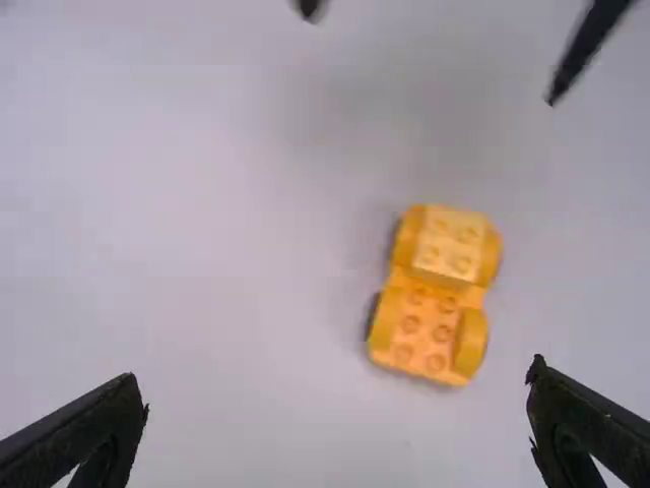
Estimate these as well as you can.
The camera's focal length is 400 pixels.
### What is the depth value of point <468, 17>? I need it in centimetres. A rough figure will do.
The distance from the camera to point <468, 17> is 32 cm.

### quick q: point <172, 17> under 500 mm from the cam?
Yes.

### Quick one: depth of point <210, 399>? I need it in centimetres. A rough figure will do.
The camera sees point <210, 399> at a depth of 21 cm.

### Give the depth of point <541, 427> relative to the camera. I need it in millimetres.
Looking through the camera, point <541, 427> is about 89 mm away.

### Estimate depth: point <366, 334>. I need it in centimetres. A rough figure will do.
Point <366, 334> has a depth from the camera of 22 cm.

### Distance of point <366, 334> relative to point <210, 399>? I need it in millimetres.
The actual distance between point <210, 399> and point <366, 334> is close to 91 mm.

